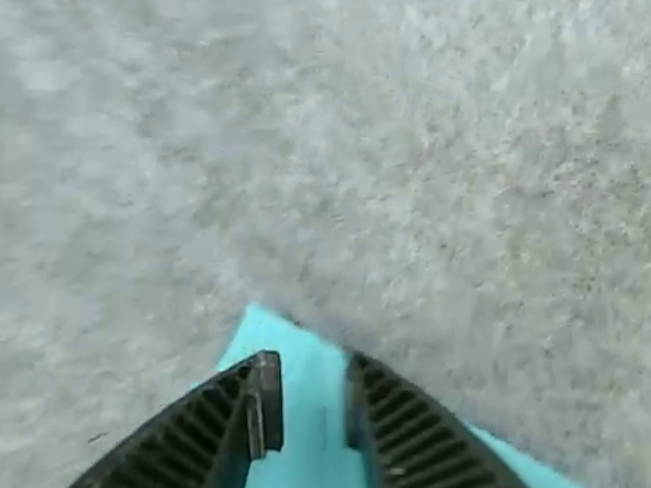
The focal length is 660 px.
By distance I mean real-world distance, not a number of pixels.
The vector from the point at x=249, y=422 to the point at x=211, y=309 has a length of 4.0 cm.
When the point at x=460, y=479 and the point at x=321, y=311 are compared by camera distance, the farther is the point at x=321, y=311.
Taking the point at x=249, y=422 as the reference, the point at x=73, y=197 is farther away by 2.7 cm.
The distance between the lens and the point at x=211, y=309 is 14.7 cm.
